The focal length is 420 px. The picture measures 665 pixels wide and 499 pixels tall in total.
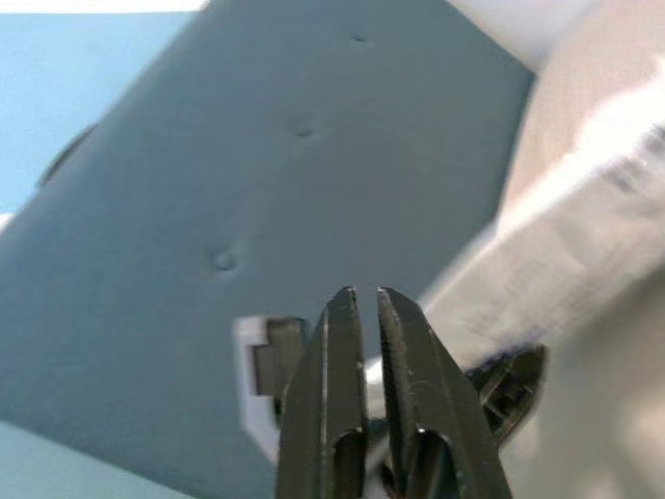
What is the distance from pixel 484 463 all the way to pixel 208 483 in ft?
1.456

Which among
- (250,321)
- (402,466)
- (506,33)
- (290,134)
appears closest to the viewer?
(402,466)

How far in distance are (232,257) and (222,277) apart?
0.087 feet

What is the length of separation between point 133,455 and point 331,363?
0.428m

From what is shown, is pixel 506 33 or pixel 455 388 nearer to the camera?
pixel 455 388

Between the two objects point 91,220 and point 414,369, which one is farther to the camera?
point 91,220

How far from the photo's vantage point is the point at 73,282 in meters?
0.438

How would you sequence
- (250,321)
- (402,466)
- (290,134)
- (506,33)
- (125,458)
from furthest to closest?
(506,33) > (290,134) > (125,458) > (250,321) > (402,466)

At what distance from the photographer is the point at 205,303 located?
47.7cm

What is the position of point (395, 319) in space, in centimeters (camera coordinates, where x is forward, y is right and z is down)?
(8.9, 1.3, 1.6)

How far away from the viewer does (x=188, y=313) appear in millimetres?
468

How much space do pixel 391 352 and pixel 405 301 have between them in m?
0.016

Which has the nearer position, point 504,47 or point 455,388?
point 455,388

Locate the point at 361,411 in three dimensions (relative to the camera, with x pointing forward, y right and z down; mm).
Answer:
(70, 5, 28)

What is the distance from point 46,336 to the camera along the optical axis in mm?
413

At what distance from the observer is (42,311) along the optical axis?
419 millimetres

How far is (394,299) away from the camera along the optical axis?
9.6 centimetres

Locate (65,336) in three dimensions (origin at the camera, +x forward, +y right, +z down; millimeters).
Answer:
(420, -266, 91)

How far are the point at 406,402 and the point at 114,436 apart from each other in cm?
43.8

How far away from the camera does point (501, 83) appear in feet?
2.747

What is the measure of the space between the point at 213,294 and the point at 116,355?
0.114 meters

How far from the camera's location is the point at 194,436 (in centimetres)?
43.3

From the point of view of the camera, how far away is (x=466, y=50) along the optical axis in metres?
0.838
